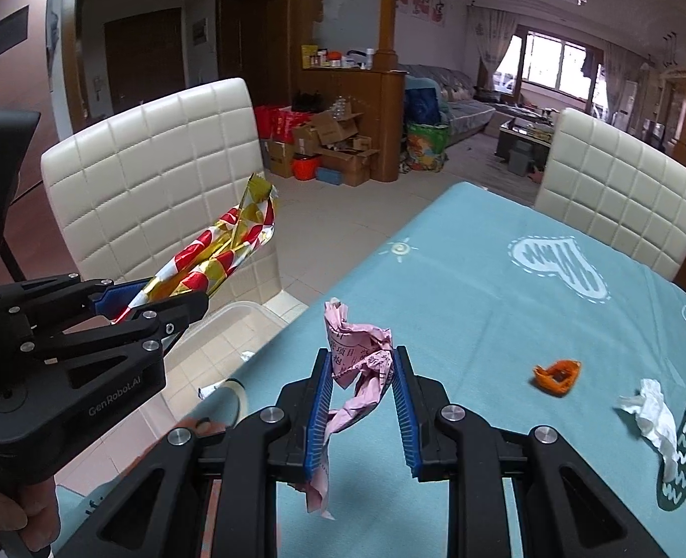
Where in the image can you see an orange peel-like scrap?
(557, 377)

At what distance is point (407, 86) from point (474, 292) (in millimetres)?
2599

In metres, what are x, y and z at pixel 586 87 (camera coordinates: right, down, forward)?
(4.162, -3.373, 3.289)

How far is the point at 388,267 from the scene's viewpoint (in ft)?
1.140

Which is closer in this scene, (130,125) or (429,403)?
(429,403)

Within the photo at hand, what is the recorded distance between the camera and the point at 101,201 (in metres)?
0.352

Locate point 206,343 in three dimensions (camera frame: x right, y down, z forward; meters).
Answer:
(-0.309, 0.145, 0.638)

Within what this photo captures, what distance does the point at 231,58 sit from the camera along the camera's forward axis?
8.655 ft

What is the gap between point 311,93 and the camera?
2168mm

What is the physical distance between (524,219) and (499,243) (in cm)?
11.6

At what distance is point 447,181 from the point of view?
2.365m

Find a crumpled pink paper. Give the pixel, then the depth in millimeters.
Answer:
(359, 357), 115 millimeters

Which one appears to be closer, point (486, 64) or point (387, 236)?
point (387, 236)

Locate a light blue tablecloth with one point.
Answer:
(487,319)

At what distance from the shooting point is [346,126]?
6.731 feet

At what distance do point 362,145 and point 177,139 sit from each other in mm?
1917

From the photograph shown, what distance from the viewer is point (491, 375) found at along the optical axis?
0.238m

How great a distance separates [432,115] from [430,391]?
9.154ft

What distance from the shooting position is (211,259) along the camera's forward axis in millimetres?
175

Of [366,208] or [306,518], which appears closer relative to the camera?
[306,518]

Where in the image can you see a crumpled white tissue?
(653, 409)
